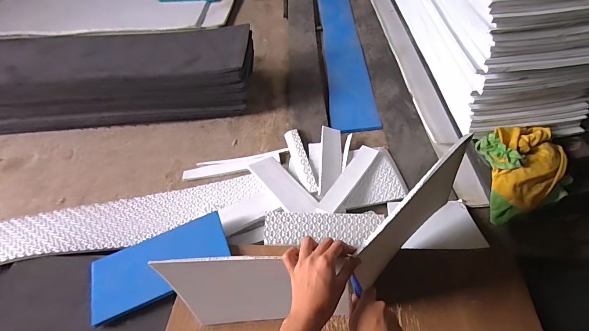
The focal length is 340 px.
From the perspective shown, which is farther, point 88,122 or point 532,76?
point 88,122

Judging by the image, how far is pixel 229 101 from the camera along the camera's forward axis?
3.644ft

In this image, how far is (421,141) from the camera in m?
1.027

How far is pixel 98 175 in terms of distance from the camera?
42.30 inches

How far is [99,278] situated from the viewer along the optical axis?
0.739 m

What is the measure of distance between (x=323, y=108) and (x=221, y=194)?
45.3 cm

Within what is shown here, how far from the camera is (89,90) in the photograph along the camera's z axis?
1.038 metres

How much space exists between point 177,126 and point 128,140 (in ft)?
0.524

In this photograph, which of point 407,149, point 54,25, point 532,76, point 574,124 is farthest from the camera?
point 54,25

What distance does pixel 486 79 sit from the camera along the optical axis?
70.0 cm

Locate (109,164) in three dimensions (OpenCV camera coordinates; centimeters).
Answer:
(-55.8, 0.0, 109.9)

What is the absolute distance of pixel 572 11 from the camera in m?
0.590

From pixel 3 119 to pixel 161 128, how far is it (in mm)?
471

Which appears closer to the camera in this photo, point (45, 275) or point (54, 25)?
point (45, 275)

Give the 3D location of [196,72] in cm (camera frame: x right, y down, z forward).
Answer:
(-27.5, -26.4, 101.7)

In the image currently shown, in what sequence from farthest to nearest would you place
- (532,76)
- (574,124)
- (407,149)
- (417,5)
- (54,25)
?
(54,25) > (417,5) > (407,149) > (574,124) > (532,76)

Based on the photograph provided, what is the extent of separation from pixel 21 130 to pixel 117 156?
361 millimetres

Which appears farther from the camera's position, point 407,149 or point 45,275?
point 407,149

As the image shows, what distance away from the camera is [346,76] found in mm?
1252

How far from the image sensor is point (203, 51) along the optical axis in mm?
1113

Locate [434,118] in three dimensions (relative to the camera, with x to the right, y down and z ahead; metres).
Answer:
(0.446, -0.148, 1.041)

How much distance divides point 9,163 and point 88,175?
267 millimetres

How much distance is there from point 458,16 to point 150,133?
3.241 ft
